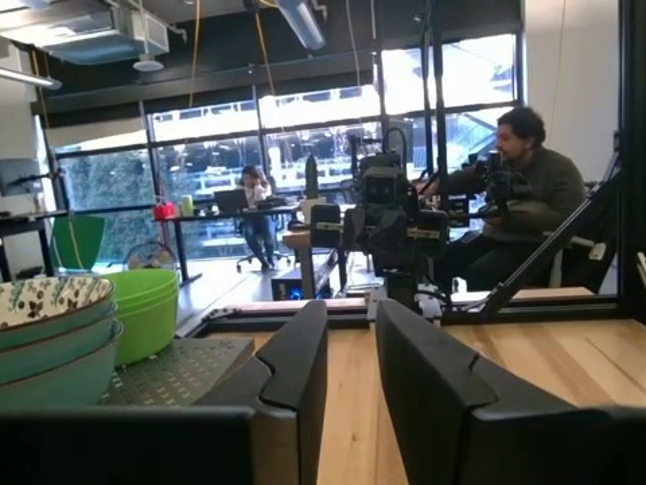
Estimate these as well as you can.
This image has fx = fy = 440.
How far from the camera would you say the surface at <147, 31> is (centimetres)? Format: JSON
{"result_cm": 395.2}
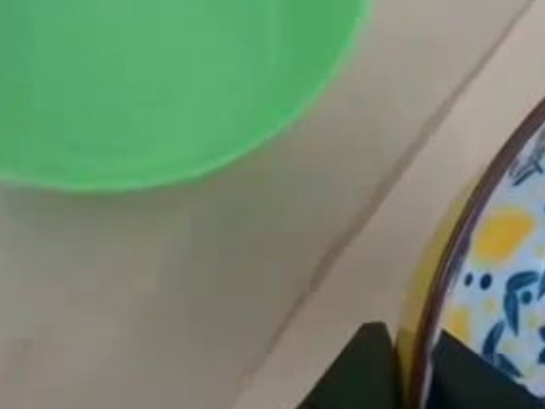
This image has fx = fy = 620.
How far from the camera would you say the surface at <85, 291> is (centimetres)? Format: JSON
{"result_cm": 16.5}
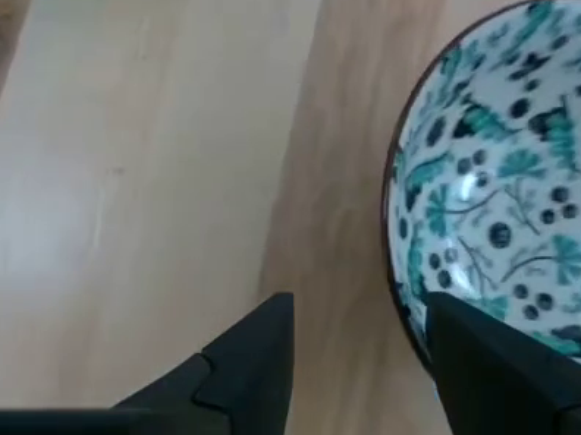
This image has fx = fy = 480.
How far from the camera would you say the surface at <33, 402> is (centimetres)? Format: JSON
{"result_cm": 13.7}
